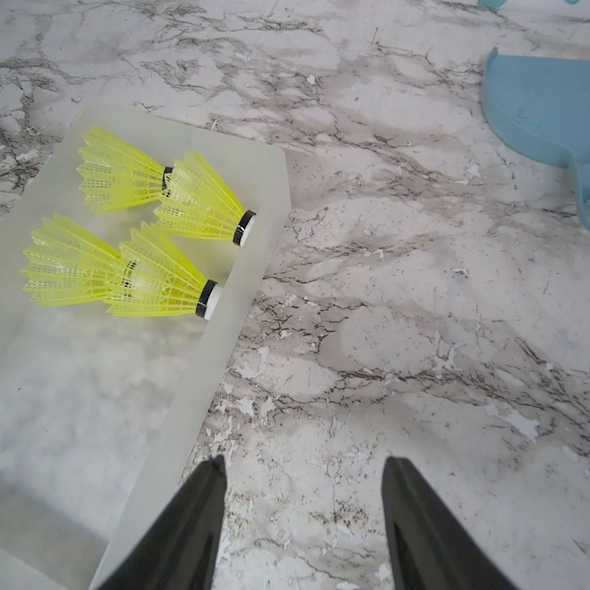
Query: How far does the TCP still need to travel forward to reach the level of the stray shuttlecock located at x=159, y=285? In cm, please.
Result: 12.9 centimeters
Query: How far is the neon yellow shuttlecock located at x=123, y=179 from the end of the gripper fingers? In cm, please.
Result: 23.9 centimeters
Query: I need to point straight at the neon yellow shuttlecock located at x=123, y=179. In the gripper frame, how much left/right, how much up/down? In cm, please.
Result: left: 13.1 centimeters, up: 4.9 centimeters
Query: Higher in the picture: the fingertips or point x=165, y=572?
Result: the fingertips
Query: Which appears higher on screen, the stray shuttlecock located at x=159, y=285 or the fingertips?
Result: the stray shuttlecock located at x=159, y=285
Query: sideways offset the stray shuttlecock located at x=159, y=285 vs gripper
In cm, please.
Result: left: 8.8 centimeters
